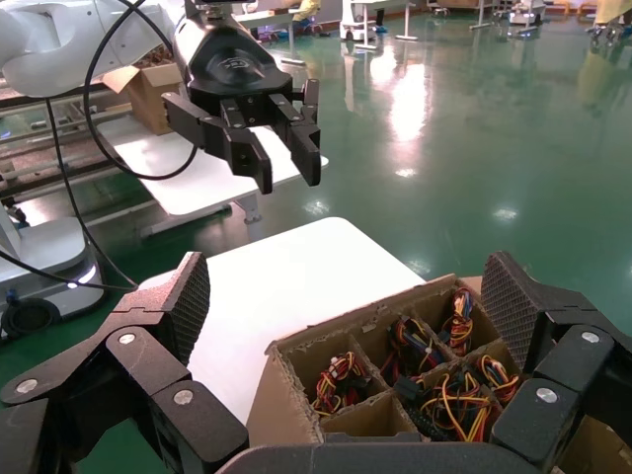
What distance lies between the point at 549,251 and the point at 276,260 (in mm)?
1490

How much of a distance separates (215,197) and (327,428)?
1.08 metres

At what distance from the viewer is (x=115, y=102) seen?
95.86 inches

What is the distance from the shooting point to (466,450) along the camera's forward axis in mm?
65

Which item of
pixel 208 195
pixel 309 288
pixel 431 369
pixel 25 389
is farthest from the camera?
pixel 208 195

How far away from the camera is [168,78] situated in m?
1.93

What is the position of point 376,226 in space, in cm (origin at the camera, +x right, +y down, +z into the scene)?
(31.5, -5.3, 224.6)

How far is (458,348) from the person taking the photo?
47.2cm

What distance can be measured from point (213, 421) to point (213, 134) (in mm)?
254

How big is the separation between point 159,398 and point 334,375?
35.6 centimetres

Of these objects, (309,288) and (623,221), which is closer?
(309,288)

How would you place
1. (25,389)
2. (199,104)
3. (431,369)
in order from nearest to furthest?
1. (25,389)
2. (199,104)
3. (431,369)

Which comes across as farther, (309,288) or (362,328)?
(309,288)

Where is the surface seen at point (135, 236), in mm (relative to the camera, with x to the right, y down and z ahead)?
(-982, -2, 2341)

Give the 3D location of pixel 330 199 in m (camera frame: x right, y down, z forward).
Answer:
(0.082, -0.213, 2.496)

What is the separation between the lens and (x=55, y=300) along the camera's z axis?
5.686 feet

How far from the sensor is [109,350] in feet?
0.32

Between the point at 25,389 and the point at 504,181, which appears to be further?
the point at 504,181

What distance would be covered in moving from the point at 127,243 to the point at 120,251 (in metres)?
0.07

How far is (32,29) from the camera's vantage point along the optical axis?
491mm

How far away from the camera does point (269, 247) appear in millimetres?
1089

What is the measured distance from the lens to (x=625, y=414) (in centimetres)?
9.4

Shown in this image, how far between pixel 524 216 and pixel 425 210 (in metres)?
0.50
